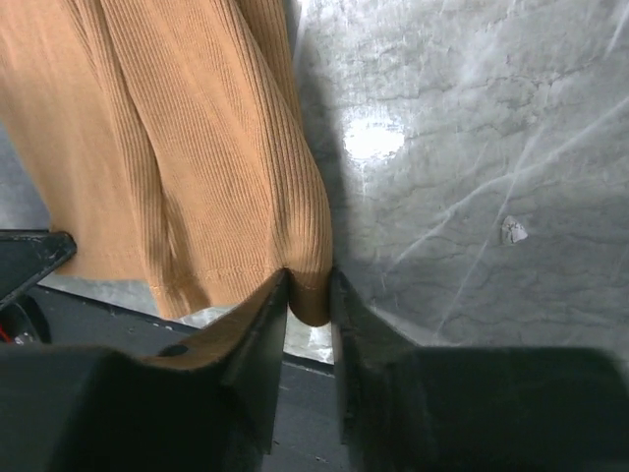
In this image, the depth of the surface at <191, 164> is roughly 15 cm.
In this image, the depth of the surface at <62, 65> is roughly 16 cm.
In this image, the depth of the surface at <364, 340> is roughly 8 cm.
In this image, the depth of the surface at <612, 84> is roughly 9 cm.
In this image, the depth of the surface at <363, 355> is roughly 7 cm.
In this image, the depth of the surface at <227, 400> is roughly 6 cm.
